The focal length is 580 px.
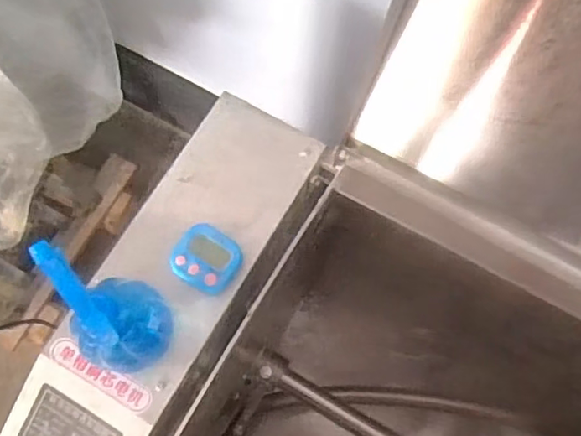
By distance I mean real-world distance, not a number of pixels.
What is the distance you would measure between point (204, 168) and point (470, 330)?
0.570 metres

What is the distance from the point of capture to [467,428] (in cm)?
100.7

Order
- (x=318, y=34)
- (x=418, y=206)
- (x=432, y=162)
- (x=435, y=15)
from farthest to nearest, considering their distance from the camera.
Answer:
(x=432, y=162) → (x=435, y=15) → (x=318, y=34) → (x=418, y=206)

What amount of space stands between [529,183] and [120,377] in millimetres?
472

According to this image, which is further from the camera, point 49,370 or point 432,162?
point 432,162

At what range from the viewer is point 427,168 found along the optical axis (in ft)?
3.954

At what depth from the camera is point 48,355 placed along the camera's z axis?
1.995ft

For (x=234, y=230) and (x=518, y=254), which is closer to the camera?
(x=518, y=254)

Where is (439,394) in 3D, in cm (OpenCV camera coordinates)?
(26.3, 31.1, 102.5)

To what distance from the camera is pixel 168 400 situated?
0.592 m

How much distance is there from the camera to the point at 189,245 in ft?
2.008

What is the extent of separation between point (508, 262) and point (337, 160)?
0.221 meters

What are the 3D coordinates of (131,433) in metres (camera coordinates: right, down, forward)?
(-0.160, 0.216, 0.584)

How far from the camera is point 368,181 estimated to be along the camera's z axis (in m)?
0.655

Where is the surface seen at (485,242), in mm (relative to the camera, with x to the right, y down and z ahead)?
(218, 28, 652)

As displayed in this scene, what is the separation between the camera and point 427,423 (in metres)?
1.033

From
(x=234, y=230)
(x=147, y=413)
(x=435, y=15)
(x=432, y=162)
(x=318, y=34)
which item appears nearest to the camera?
(x=147, y=413)

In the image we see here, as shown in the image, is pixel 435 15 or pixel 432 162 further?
pixel 432 162

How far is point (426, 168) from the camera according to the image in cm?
120.6

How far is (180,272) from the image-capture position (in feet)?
1.991

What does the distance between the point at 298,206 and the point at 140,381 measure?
250 millimetres

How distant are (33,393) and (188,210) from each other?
0.254m

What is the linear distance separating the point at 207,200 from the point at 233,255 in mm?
111
